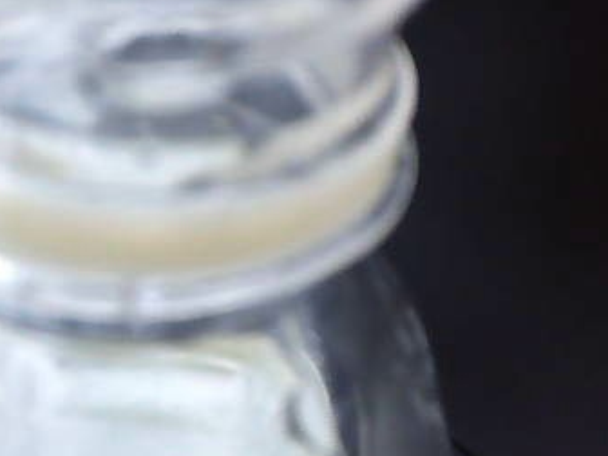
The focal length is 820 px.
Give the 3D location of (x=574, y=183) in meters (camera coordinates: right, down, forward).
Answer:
(0.066, -0.011, 0.214)

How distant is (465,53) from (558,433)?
0.11 m

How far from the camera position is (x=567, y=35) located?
0.667 ft

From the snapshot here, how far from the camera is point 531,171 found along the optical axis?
219 mm

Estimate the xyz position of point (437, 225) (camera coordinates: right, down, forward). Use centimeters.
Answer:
(3.7, -0.1, 23.9)

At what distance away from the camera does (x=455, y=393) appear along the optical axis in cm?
25.6

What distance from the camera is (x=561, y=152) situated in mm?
213

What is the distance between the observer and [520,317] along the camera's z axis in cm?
23.5

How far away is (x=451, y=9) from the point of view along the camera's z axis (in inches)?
8.51

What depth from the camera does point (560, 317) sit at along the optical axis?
0.748ft

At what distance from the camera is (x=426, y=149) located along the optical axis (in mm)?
233

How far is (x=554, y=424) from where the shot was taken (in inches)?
9.46

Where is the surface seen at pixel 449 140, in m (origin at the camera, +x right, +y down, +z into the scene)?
(0.039, -0.024, 0.228)
